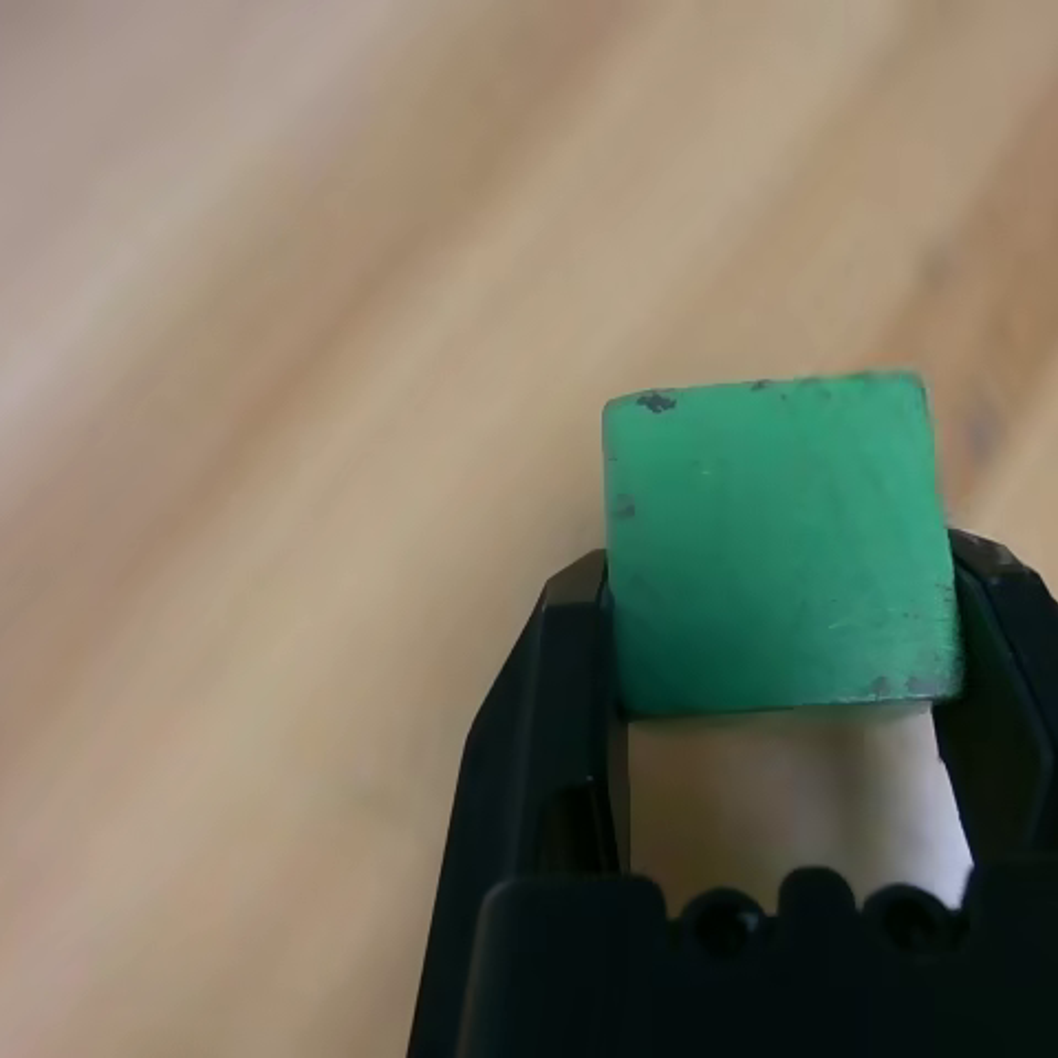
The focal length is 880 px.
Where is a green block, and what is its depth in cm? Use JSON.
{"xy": [781, 549], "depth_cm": 10.3}
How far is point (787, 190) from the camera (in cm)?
21.4
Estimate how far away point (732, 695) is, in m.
0.098
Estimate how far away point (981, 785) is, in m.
0.097
